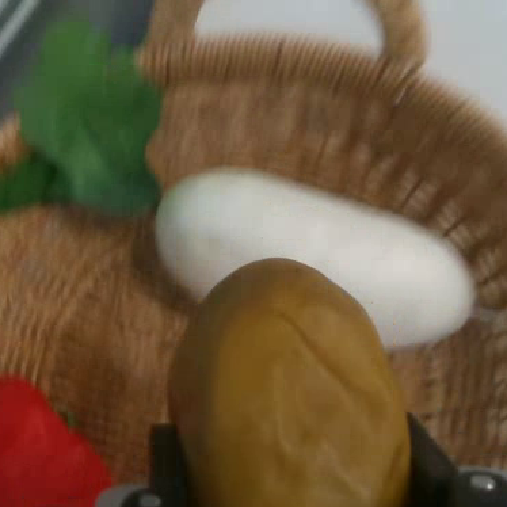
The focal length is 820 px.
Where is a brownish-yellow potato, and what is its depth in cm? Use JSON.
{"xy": [288, 406], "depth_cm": 15.0}
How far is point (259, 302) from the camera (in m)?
0.164
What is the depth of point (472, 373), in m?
0.337
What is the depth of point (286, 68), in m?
0.350
